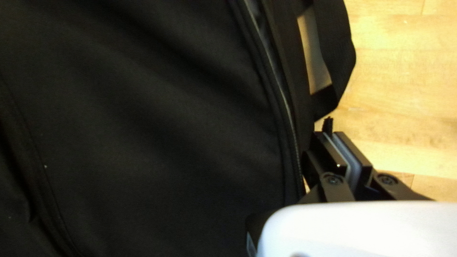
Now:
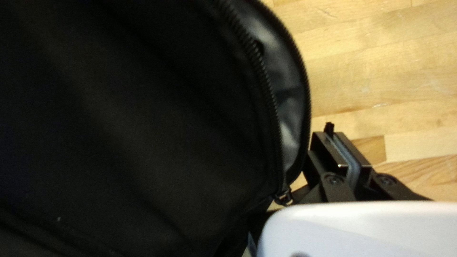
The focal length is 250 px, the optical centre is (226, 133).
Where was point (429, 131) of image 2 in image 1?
[396, 146]
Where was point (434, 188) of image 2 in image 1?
hidden
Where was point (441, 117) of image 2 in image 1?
[412, 136]
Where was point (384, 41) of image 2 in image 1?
[380, 45]
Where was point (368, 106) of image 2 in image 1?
[345, 107]
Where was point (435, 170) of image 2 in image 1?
hidden
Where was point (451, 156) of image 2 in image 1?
[409, 175]
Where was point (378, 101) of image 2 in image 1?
[356, 104]
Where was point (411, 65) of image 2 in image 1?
[399, 77]
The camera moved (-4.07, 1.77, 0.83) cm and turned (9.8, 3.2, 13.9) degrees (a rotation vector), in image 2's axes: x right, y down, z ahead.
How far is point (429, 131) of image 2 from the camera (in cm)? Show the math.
In image 1: (396, 146)
Lens distortion: small
With the camera's turn undone = (396, 146) rotated by (-9.8, -3.2, -13.9) degrees = (381, 149)
Parallax in x = 381 - 429 = -48 px
Pixels from centre = 381 - 226 = 155 px
Depth = (focal length * move right - pixels from centre * move ahead) / parallax = (250 * (-4.07) - 155 * 0.83) / (-48) = (-1017.5 - 128.65) / (-48) = -1146.15 / (-48) = 23.9 cm
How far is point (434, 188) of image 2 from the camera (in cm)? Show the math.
In image 1: hidden, so can't triangulate
Depth: about 24.3 cm
